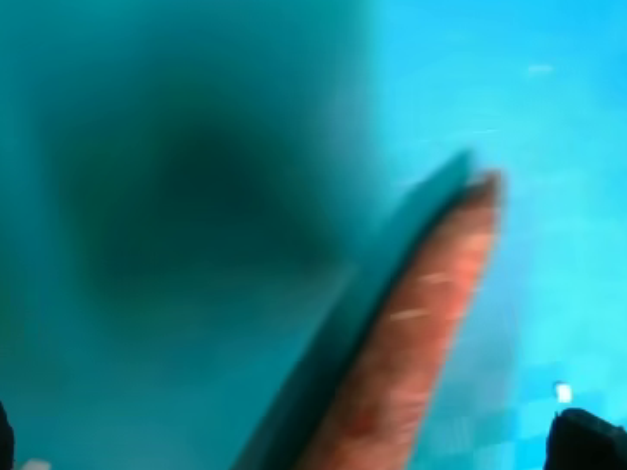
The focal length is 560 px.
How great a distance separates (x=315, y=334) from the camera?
0.429 feet

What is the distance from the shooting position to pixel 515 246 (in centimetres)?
13.1

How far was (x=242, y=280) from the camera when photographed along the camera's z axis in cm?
12.2

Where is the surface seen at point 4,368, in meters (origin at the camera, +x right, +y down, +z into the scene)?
(-0.069, 0.030, 0.121)

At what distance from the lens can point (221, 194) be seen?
4.47 inches

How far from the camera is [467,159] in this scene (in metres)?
0.120

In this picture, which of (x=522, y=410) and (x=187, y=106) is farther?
(x=522, y=410)

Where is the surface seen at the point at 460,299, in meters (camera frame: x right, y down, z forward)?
(0.029, 0.013, 0.116)

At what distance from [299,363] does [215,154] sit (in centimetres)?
5.4

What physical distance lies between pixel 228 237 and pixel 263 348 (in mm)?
29

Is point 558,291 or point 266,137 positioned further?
point 558,291

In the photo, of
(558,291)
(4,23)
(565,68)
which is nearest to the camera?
(4,23)

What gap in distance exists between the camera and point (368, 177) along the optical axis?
118 mm

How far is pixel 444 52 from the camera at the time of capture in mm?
110

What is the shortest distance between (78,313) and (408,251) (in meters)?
0.073

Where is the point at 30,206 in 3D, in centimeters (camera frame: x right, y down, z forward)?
(-5.6, -0.6, 10.8)

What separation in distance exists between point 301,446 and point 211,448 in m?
0.023

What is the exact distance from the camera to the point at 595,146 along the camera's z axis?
12.4 centimetres

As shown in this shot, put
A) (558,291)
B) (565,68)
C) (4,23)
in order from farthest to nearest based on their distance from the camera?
(558,291) > (565,68) > (4,23)

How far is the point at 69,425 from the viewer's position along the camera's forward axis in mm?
129

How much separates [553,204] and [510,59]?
1.38 inches
